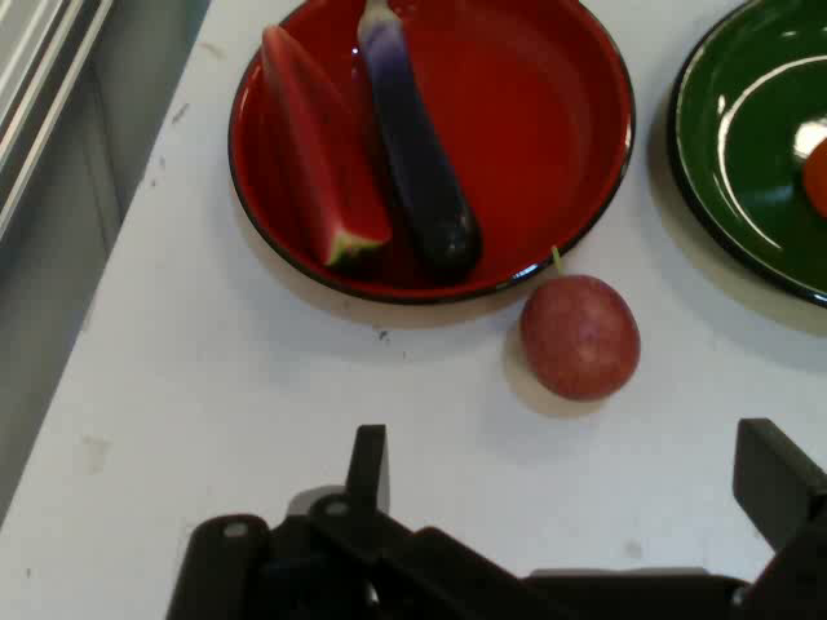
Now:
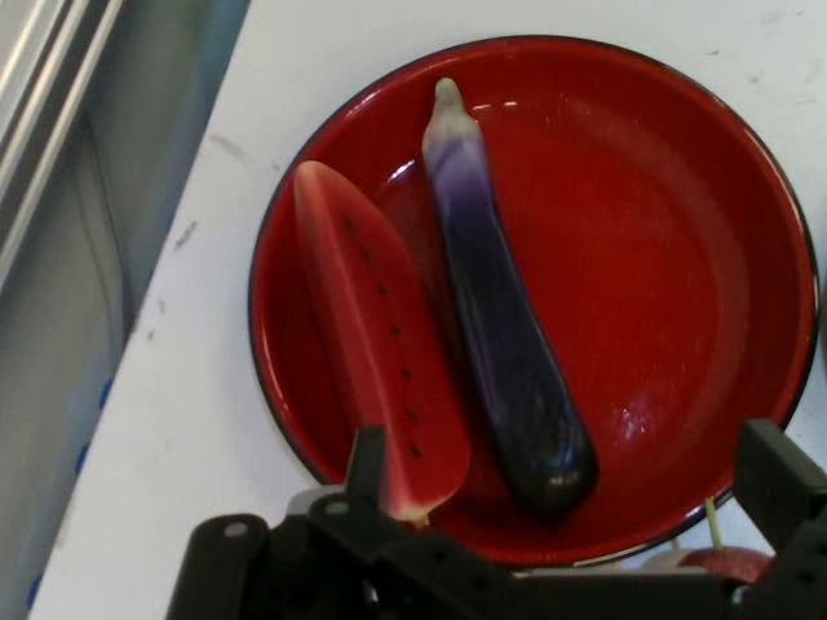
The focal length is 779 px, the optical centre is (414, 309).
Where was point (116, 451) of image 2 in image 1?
[128, 265]
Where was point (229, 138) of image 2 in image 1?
[213, 45]
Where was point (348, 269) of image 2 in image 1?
[300, 95]
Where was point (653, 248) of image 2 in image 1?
[530, 106]
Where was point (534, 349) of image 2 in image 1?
[437, 159]
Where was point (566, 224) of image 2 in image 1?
[467, 93]
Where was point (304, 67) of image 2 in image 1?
out of view
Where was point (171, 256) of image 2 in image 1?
[169, 127]
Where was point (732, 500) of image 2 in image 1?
[582, 267]
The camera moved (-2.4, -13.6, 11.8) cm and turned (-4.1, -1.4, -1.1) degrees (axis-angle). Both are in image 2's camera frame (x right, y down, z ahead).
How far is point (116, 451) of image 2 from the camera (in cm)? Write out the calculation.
Same point in image 1: (128, 265)
Lens distortion: small
With the camera's turn undone = (128, 265) rotated by (4.1, 1.4, 1.1) degrees = (149, 204)
Shift in y = 204 − 451 = -247 px
Pixels from centre = 204 − 309 = -105 px
Depth = (focal length × move down − pixels from centre × move ahead) ÷ shift = (779 × (-13.6) − (-105) × 11.8) ÷ (-247) = (-10594.4 − (-1239)) ÷ (-247) = -9355.4 ÷ (-247) = 37.9 cm
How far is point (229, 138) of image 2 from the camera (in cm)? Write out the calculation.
Same point in image 1: (213, 45)
Lens distortion: small
With the camera's turn undone = (213, 45) rotated by (4.1, 1.4, 1.1) degrees = (234, -21)
Shift in y = -21 − 138 = -159 px
Pixels from centre = -21 − 309 = -330 px
Depth = (focal length × move down − pixels from centre × move ahead) ÷ shift = (779 × (-13.6) − (-330) × 11.8) ÷ (-159) = (-10594.4 − (-3894)) ÷ (-159) = -6700.4 ÷ (-159) = 42.1 cm
